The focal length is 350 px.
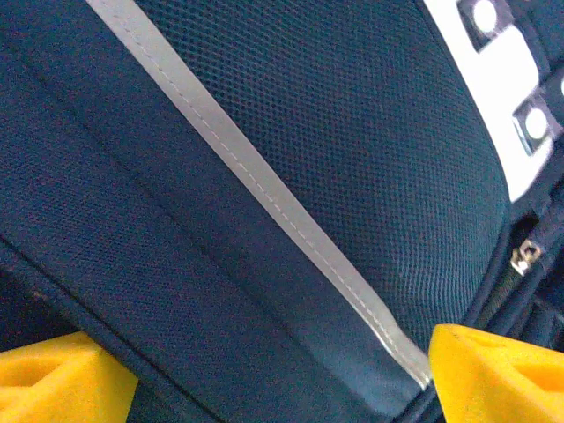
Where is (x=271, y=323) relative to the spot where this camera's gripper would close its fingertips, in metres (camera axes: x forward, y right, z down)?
(0.003, -0.004, 0.002)

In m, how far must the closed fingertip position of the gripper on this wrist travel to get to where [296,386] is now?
0.023

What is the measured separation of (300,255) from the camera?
100 mm

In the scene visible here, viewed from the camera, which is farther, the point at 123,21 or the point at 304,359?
the point at 304,359

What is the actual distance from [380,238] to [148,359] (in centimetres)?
7.3

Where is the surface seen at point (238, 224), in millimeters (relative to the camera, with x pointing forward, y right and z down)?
(92, -12, 3)

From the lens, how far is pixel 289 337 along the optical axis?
0.101 meters

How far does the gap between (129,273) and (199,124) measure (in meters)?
0.039

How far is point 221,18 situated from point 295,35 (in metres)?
0.021

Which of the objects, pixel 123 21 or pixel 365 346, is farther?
pixel 365 346

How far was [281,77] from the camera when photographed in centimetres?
9.4

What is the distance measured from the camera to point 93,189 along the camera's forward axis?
0.251 feet

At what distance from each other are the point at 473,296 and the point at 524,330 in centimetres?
4.8

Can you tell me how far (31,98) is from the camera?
7.3 cm

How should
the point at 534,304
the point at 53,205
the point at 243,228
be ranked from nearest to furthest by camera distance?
1. the point at 53,205
2. the point at 243,228
3. the point at 534,304

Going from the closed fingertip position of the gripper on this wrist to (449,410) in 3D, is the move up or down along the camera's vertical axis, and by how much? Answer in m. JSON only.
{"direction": "down", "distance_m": 0.019}

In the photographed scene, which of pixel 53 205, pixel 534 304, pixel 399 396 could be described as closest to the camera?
pixel 53 205

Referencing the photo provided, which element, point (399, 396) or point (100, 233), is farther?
point (399, 396)

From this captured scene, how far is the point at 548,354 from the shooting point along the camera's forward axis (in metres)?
0.072

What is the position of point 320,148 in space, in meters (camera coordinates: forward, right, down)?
(0.099, 0.011, -0.018)

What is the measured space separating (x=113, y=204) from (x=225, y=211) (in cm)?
2.6

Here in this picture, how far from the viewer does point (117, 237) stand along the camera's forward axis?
0.255ft

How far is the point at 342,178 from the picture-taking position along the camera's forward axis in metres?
0.103

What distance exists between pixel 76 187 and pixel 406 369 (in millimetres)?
115

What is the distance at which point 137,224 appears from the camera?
0.264ft

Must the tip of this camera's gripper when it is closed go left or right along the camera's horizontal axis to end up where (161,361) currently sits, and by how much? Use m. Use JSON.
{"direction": "left", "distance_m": 0.029}

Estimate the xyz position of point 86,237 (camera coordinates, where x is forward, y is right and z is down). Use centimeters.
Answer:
(7.4, -4.2, 0.6)
